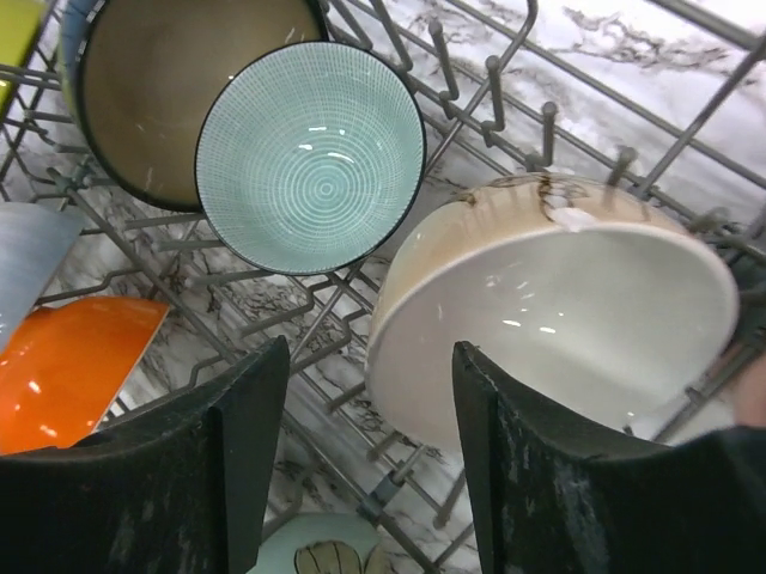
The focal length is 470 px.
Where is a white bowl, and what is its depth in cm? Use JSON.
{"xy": [581, 287], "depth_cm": 16.8}
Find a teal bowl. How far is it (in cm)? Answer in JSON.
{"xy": [309, 168], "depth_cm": 25.7}
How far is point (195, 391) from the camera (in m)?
0.10
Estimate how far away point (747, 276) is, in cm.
19.0
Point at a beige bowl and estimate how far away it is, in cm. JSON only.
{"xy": [128, 118], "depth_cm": 20.5}
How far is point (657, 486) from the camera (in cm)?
4.1
